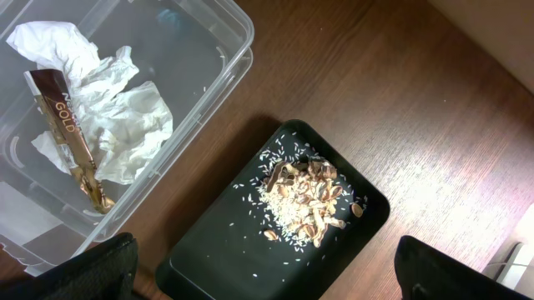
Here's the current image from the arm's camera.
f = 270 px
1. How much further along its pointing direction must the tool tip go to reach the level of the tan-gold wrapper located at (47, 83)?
~20.7 centimetres.
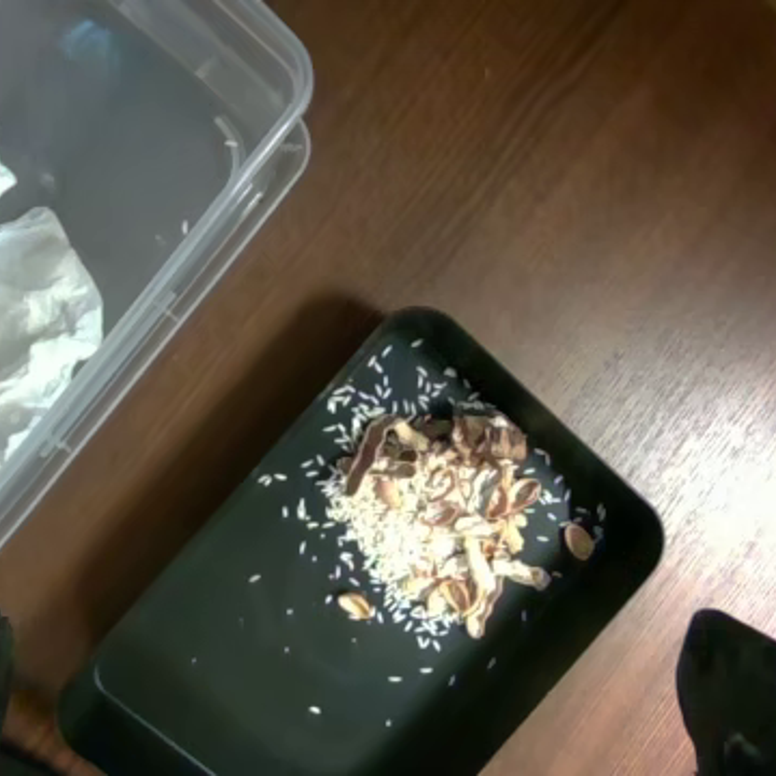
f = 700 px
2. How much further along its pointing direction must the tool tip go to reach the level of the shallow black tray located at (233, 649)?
~20.6 centimetres.
